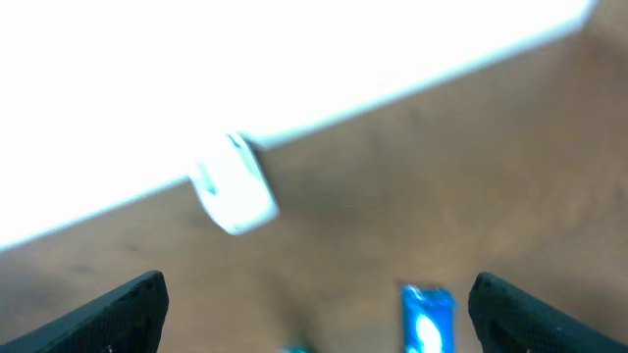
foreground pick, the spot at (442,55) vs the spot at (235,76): the spot at (235,76)
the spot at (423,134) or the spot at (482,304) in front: the spot at (482,304)
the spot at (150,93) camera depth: 17.4in
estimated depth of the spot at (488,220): 18.2in
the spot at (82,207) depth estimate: 21.8in
